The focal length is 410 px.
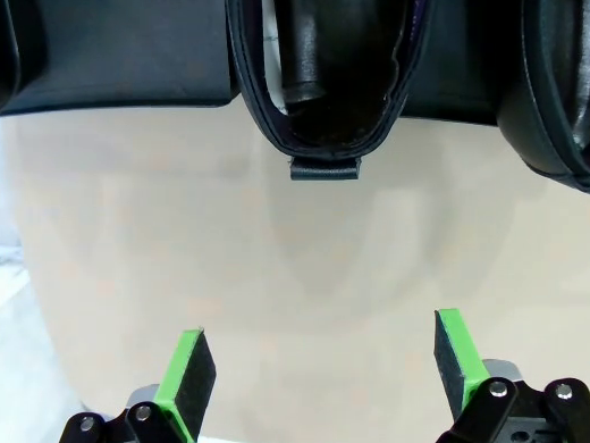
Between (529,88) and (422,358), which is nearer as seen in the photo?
(529,88)

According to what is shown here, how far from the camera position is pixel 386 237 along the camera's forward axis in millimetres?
312

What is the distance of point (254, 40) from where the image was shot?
14.6 centimetres

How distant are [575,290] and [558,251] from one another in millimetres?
51

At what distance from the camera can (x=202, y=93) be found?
0.224 metres

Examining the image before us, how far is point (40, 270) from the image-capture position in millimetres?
368

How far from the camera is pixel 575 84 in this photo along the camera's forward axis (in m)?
0.156

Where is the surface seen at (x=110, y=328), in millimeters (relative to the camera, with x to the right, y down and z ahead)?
(-189, 109, 383)

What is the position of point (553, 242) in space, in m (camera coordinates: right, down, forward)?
(0.214, 0.018, 0.297)

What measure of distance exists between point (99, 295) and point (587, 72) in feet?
1.376

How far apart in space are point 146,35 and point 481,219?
10.50 inches

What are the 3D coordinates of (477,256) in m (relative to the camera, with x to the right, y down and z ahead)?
(0.146, 0.028, 0.309)

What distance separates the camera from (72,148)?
12.28 inches

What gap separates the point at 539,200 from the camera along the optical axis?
285mm

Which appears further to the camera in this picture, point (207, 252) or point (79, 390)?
point (79, 390)

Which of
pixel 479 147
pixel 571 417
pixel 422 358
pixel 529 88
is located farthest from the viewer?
pixel 422 358

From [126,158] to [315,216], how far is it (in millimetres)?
158

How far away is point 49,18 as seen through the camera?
203 mm

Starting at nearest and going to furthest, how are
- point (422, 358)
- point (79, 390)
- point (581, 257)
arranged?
point (581, 257), point (422, 358), point (79, 390)

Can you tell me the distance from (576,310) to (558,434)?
32.0cm

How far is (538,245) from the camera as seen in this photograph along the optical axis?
0.300m

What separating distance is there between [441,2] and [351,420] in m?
0.386
